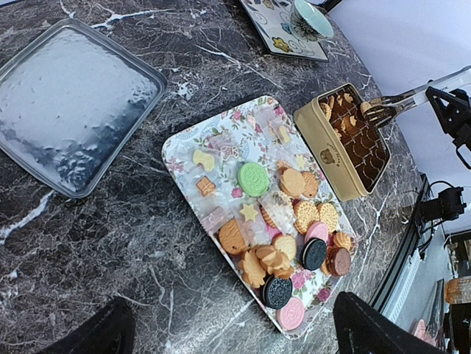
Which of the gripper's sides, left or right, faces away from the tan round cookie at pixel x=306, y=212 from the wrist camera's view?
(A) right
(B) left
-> B
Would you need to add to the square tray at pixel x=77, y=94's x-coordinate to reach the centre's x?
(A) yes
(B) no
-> A
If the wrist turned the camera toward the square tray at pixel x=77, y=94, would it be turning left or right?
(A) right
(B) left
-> B
